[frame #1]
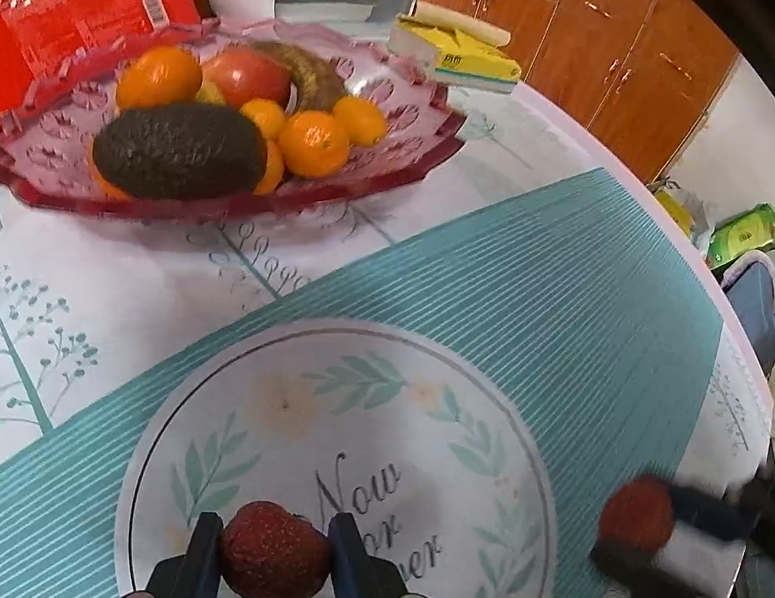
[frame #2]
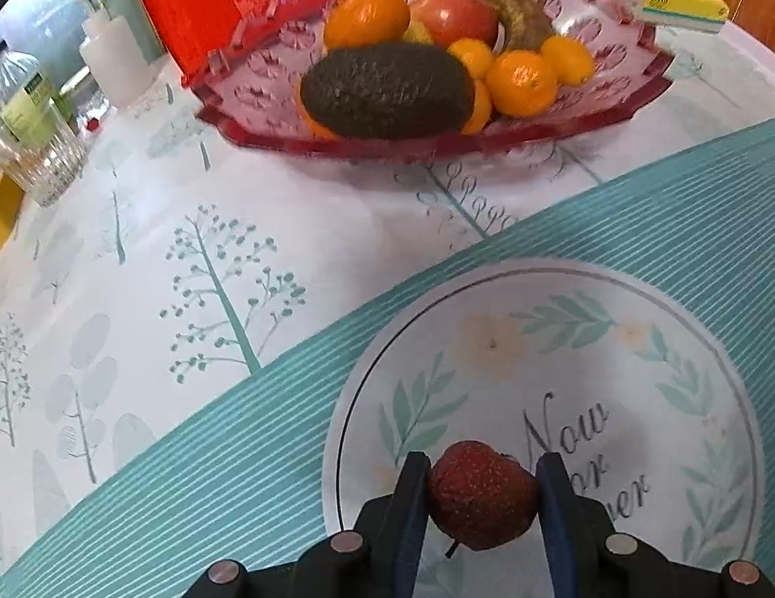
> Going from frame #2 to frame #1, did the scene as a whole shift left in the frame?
yes
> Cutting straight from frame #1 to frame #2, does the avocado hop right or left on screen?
right
